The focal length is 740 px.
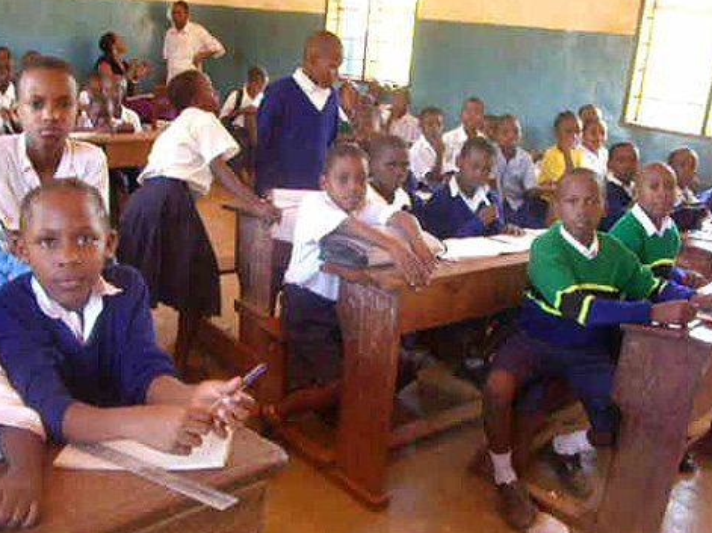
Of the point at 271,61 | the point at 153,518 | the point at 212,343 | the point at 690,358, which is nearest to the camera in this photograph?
the point at 153,518

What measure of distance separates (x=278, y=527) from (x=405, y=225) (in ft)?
3.51

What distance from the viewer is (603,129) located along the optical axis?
5.33 meters

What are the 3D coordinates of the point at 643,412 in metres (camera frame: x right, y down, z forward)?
(0.86, 0.44, 2.24)

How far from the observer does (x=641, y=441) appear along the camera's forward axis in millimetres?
2254

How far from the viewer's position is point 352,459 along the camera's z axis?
8.15 ft

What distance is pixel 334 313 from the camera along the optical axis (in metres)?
2.65

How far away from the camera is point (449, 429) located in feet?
9.92

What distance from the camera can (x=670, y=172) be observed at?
2.74 metres

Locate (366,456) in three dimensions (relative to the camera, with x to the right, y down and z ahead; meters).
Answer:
(0.03, 0.63, 2.43)

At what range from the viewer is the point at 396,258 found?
2304mm

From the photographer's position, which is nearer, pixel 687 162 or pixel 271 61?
pixel 687 162

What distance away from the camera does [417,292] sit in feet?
7.82

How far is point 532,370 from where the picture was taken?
8.14 feet

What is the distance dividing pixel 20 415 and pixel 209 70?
31.9ft

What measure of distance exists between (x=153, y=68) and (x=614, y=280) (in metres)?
8.50

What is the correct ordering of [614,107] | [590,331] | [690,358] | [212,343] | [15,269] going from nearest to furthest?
[15,269]
[690,358]
[590,331]
[212,343]
[614,107]

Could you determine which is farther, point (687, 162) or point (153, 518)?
point (687, 162)

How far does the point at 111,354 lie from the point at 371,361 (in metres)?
1.11

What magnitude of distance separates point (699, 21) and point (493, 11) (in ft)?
6.53

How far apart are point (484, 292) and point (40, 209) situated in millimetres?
1721

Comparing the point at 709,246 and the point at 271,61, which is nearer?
the point at 709,246

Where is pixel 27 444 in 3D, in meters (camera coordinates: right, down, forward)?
(-0.49, 0.27, 1.08)
